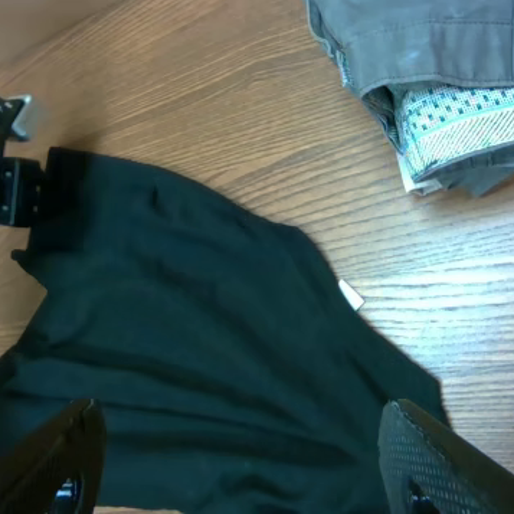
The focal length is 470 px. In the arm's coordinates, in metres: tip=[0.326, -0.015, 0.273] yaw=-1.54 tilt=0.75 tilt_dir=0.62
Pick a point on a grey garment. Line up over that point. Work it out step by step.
Grey garment: at (403, 41)
Going straight down, the gripper lands at: (418, 359)
Gap right in the image ~ 0.018 m, after correcting for the viewing angle (in raw pixels, the point is left of the landing spot)
Gap up in the image ~ 0.180 m
Image right, in the arm's axes = (cos(yaw), sin(yaw)) = (cos(-1.54), sin(-1.54)) = (0.031, -1.000)
Image up, in the arm's axes = (-sin(yaw), cos(yaw)) = (1.000, 0.031)
Move = gap right * image right + gap up * image up = 0.018 * (0.031, -1.000) + 0.180 * (1.000, 0.031) = (0.181, -0.012) m
Goal = tip + move = (0.326, -0.015) + (0.181, -0.012) = (0.507, -0.027) m
Distance to move = sqrt(0.181**2 + (-0.012)**2) = 0.181 m
Lined up before the move (within 0.02 m)? 0.181 >= 0.02, so no
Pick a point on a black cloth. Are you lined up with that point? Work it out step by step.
Black cloth: at (197, 328)
Going straight down, the gripper lands at: (418, 359)
Gap right in the image ~ -0.192 m
Gap up in the image ~ 0.023 m
Image right, in the arm's axes = (cos(yaw), sin(yaw)) = (cos(-1.54), sin(-1.54)) = (0.031, -1.000)
Image up, in the arm's axes = (-sin(yaw), cos(yaw)) = (1.000, 0.031)
Move = gap right * image right + gap up * image up = -0.192 * (0.031, -1.000) + 0.023 * (1.000, 0.031) = (0.017, 0.193) m
Goal = tip + move = (0.326, -0.015) + (0.017, 0.193) = (0.343, 0.178) m
Distance to move = sqrt(0.017**2 + 0.193**2) = 0.194 m
Lined up (within 0.02 m)? 0.194 >= 0.02, so no
